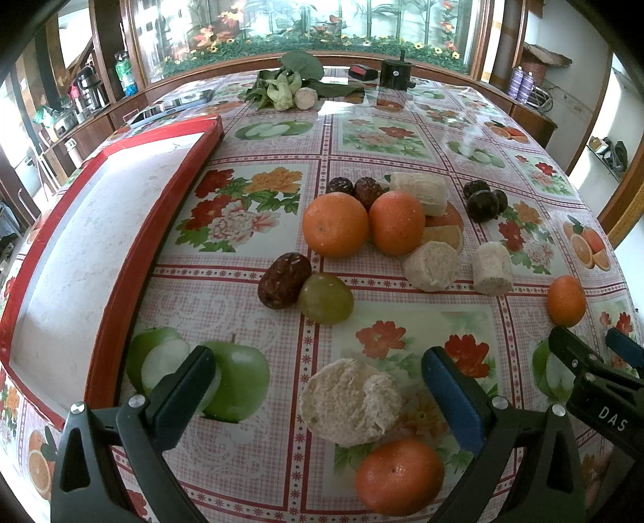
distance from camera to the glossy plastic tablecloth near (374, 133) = 0.23 m.
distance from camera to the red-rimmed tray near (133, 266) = 0.11 m.
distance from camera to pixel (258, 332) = 0.12 m.
